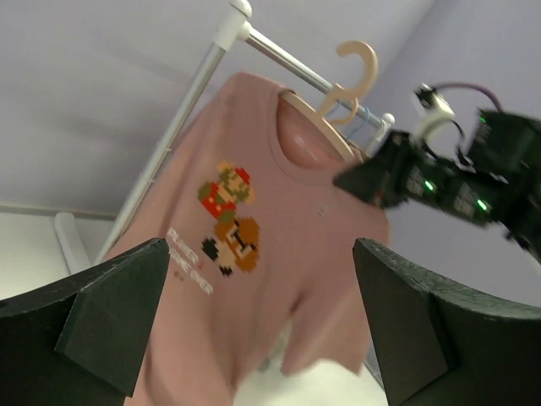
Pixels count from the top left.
What's the distance to the shirt at [254, 255] from the camera position?
58.0 centimetres.
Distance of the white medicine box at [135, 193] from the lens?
No white medicine box in this image.
